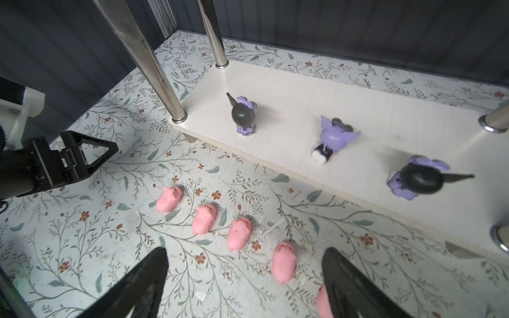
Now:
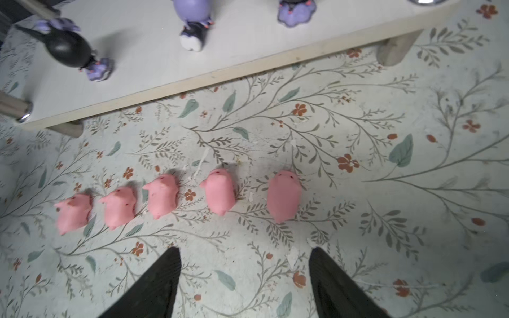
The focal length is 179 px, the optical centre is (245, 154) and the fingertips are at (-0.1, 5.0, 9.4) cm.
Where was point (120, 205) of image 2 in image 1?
[207, 221]
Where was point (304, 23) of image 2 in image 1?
[406, 199]
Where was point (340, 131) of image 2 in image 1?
[395, 280]
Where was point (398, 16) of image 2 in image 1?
[479, 243]
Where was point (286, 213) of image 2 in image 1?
out of view
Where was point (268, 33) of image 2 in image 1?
[375, 186]
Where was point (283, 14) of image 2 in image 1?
[393, 184]
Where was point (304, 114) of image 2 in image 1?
[369, 246]
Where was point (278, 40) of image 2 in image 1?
[382, 197]
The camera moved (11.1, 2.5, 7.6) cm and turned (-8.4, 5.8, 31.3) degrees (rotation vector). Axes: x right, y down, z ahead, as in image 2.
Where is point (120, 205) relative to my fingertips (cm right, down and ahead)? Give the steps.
In image 1: (207, 221)
Lens distortion: small
Without the rotation = (207, 221) rotated by (8.4, -5.8, -31.3) degrees = (223, 209)
Disparity in x = 223 - 120 = 103 px
Pixels from centre = 223 - 245 = -22 px
Depth = (focal length * move right - pixels from centre * move ahead) / disparity = (179 * 11.1 - (-22) * 7.6) / 103 = (1986.9 - (-167.2)) / 103 = 2154.1 / 103 = 20.9 cm
Right of the camera ≈ -14.6 cm
Down from the camera ≈ 5.6 cm
Offset = (right, down, depth) - fingertips = (-14.6, 5.6, 20.9) - (-0.1, 5.0, 9.4) = (-14.5, 0.6, 11.5) cm
Between the fingers? no
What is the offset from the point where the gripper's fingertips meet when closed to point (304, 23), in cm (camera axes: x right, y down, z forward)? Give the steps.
In image 1: (406, 199)
Lens distortion: small, but non-square pixels can throw off triangulation
Depth ≈ 16.0 cm
Right of the camera ≈ 5.3 cm
Down from the camera ≈ -11.0 cm
Offset = (right, down, depth) - fingertips = (5.3, -11.0, 16.0) - (-0.1, 5.0, 9.4) = (5.4, -16.0, 6.6) cm
Between the fingers? no
